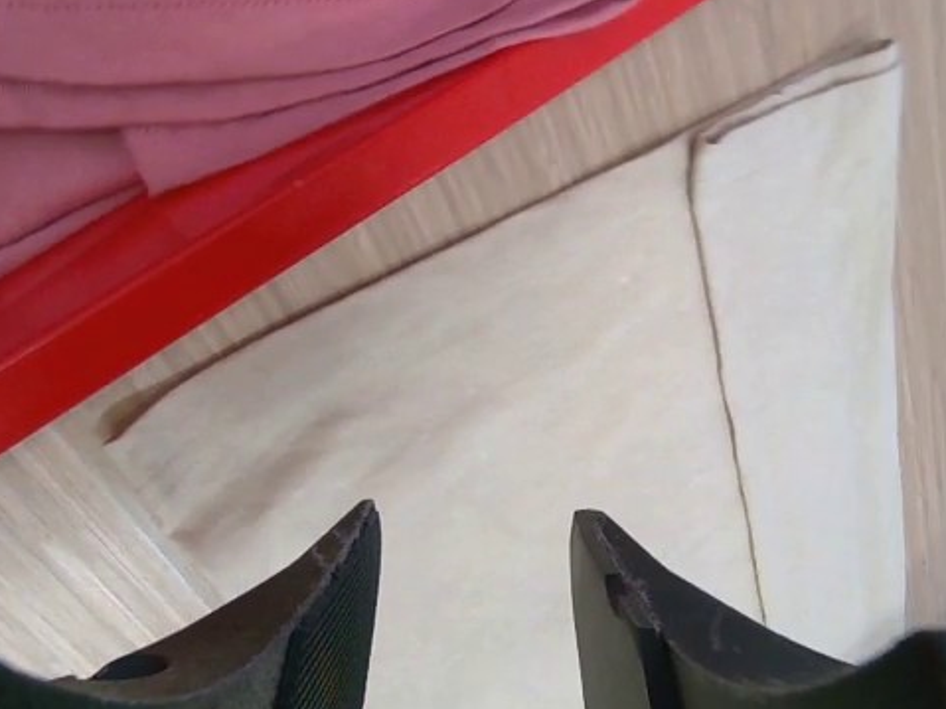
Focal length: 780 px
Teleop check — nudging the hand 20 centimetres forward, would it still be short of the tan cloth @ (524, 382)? nope
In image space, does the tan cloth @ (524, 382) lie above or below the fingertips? above
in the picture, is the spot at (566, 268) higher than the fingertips yep
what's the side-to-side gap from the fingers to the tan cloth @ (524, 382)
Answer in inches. right by 0.5 inches
